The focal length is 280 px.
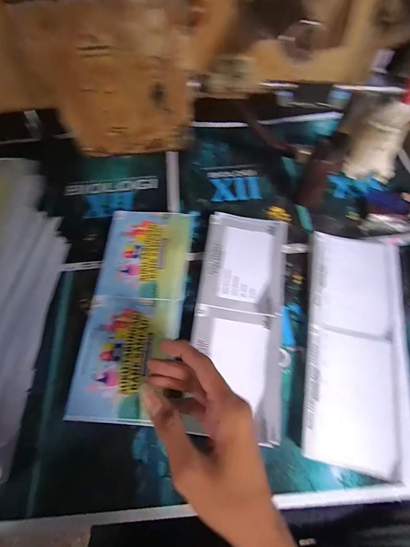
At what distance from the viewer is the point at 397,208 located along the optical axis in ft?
1.53

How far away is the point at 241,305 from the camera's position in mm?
390

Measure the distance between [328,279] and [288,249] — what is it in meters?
0.08

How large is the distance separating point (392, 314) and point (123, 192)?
0.47 metres

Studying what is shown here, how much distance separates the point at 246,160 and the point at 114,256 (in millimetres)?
330

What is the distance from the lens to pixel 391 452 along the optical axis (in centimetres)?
30.8

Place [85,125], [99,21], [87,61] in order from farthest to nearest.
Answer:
[85,125], [87,61], [99,21]

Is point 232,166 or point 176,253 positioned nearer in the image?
point 176,253

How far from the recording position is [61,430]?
339 millimetres

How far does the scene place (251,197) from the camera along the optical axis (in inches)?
19.73

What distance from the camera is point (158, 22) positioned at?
203 millimetres

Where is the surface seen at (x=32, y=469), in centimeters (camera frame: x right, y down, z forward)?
(-20.1, 22.7, 32.4)

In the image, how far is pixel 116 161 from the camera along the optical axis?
566mm

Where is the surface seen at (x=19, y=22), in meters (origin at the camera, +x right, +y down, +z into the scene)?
(-0.141, -0.191, 0.213)

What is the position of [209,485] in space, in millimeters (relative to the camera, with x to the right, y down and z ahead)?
(3, 148, 195)

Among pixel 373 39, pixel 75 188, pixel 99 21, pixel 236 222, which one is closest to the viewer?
pixel 99 21

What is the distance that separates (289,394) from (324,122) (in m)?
0.52

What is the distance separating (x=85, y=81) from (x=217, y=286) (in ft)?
0.89

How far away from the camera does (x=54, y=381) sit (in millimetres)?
368

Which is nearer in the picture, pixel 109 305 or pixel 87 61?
pixel 87 61

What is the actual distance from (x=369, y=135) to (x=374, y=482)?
44.2 cm

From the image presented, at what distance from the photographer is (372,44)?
12.60 inches

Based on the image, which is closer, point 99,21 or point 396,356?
point 99,21
